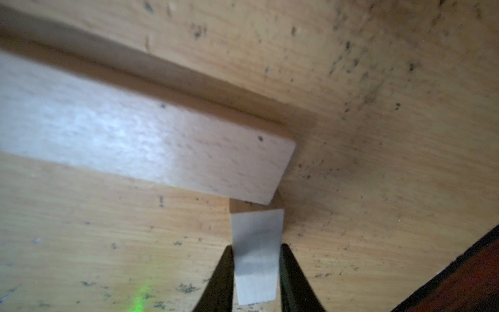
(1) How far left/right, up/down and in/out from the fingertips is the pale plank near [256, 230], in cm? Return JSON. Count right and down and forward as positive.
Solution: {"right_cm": 0.2, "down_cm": -2.4, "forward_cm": -0.6}
